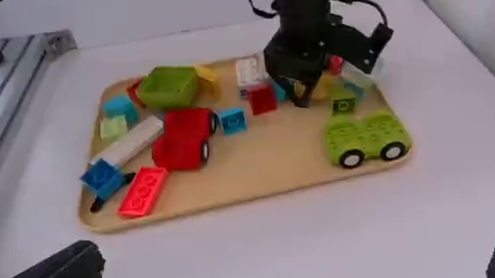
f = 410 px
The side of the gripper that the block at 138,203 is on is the left.
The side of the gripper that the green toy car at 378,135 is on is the right.
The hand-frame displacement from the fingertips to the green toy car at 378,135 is 93 mm right, 155 mm down and 337 mm forward.
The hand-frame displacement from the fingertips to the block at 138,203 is 169 mm left, 203 mm down and 276 mm forward.
